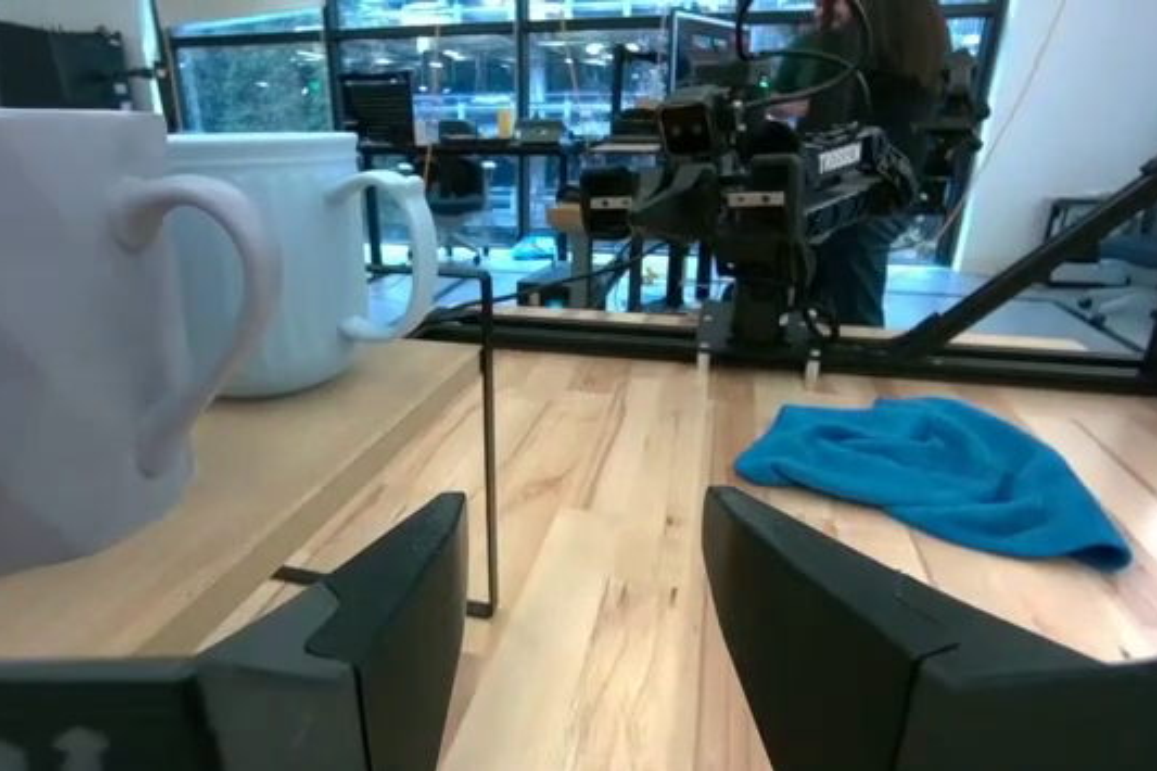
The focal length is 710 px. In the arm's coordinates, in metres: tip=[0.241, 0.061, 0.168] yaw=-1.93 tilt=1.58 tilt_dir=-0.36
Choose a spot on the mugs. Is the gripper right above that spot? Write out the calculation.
Mugs: at (14, 326)
Where the gripper would land: below the image
Offset right in the image ≈ -0.112 m
Offset up in the image ≈ 0.039 m
Image right, in the arm's axes = (cos(yaw), sin(yaw)) = (cos(-1.93), sin(-1.93)) = (-0.352, -0.936)
Image up, in the arm's axes = (-sin(yaw), cos(yaw)) = (0.936, -0.352)
Move = offset right × image right + offset up × image up = -0.112 × (-0.352, -0.936) + 0.039 × (0.936, -0.352) = (0.076, 0.091) m
Goal = tip + move = (0.241, 0.061) + (0.076, 0.091) = (0.317, 0.152) m
Distance to move = √(0.076² + 0.091²) = 0.119 m
Lined up (within 0.02 m)? 0.119 ≥ 0.02, so no
